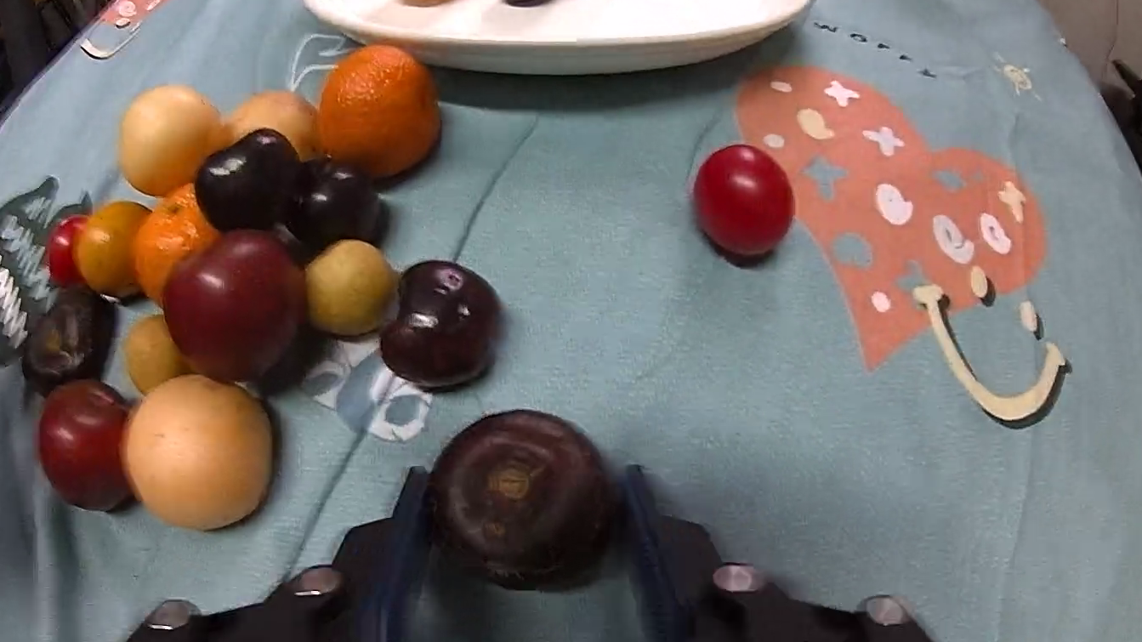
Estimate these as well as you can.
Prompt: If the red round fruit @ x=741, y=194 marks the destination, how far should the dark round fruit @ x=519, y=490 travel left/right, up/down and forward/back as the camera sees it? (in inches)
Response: 2.4 inches to the right; 2.8 inches up; 0.9 inches forward

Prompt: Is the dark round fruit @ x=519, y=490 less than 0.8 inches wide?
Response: no

